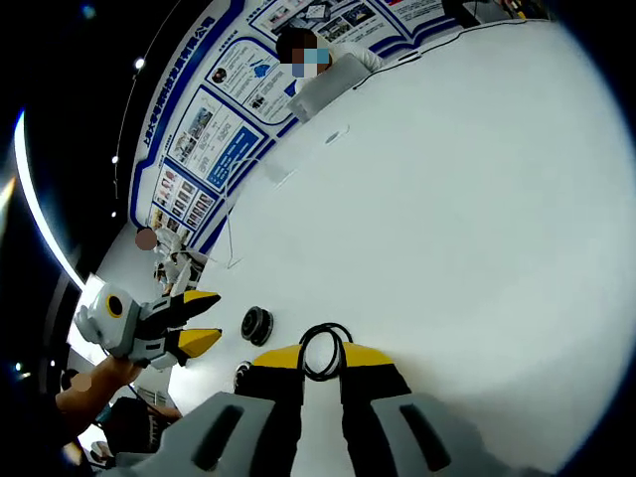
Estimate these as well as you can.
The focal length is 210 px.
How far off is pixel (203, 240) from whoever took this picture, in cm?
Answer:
~345.6 cm
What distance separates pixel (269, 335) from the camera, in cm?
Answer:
~20.9 cm
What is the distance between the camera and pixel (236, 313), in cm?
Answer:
~30.2 cm
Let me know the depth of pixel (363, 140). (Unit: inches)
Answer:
~12.1 in
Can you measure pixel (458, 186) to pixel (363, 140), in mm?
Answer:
~218 mm
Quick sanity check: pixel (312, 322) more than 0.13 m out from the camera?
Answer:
Yes
